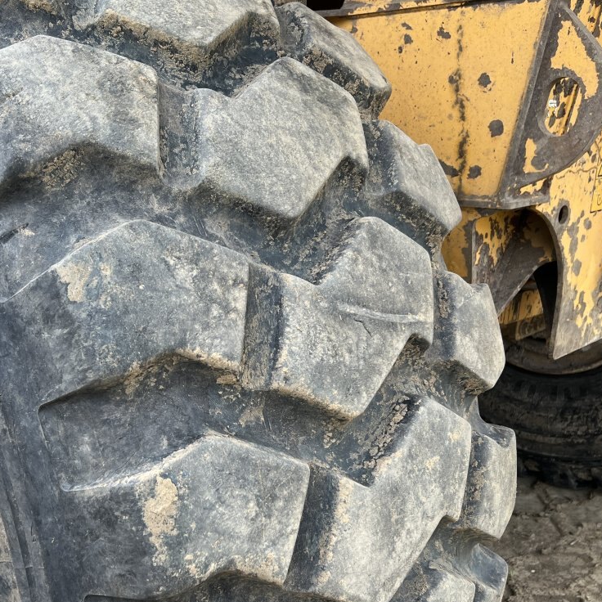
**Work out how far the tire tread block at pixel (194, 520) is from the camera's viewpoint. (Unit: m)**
1.22 m.

